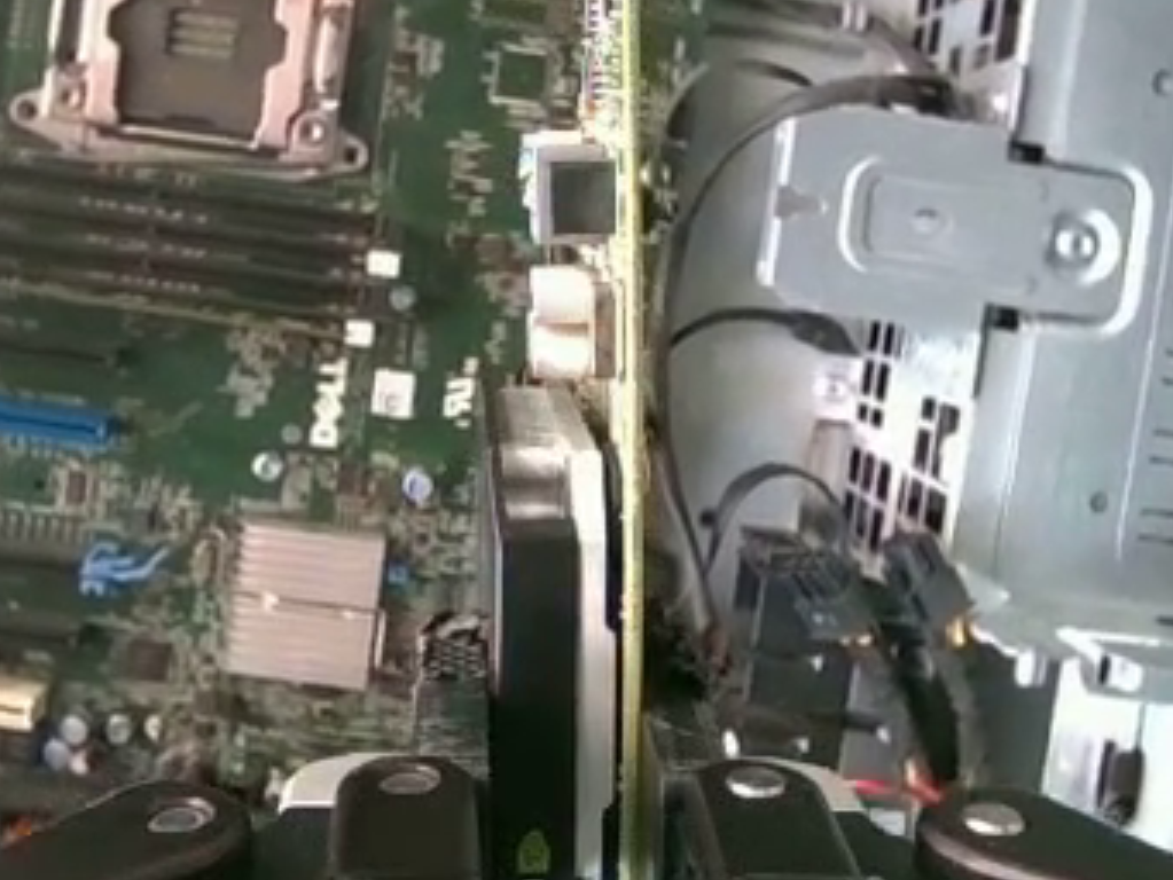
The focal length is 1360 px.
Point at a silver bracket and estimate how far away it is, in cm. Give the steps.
Position in the image: (906, 221)
Opposite edges: (772, 201), (1130, 250)
Apparent span = √((1130 − 772)² + (250 − 201)²) = 361 px
Physical span ≈ 8.6 cm
Distance from the camera = focal length × physical span ÷ apparent span = 1360 × 8.6 ÷ 361 = 32.4 cm
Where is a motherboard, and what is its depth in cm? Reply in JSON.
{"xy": [111, 101], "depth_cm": 38.4}
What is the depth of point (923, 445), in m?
0.347
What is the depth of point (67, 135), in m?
0.387
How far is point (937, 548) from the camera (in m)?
0.307
